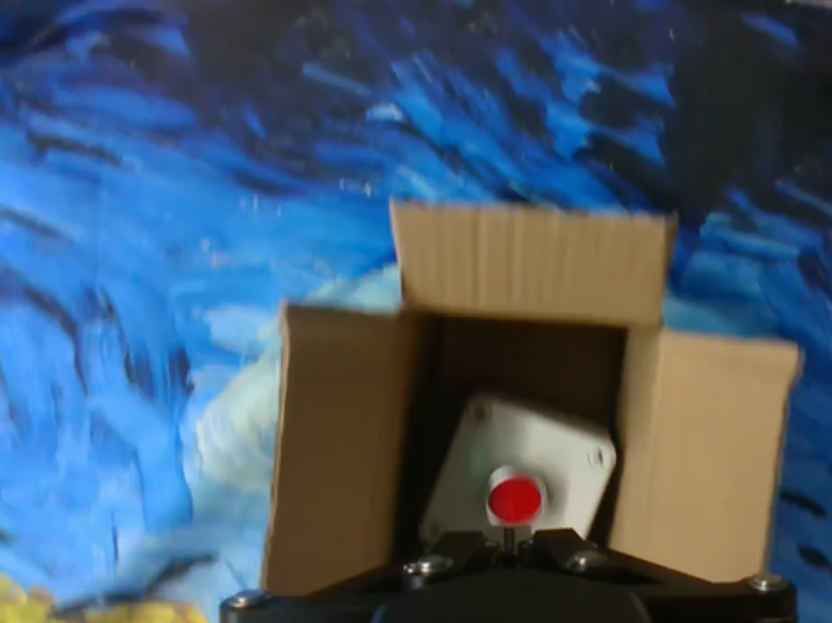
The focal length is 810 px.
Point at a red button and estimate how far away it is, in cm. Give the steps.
Location: (515, 496)
Edges: (488, 500), (541, 500)
Size in pixels = 541 − 488 = 53 px
Actual size ≈ 2.3 cm
Distance = focal length × actual size / size in pixels = 810 × 2.3 / 53 = 35.2 cm
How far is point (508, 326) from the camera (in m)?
0.429
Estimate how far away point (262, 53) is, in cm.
44.5
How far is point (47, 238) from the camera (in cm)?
44.4
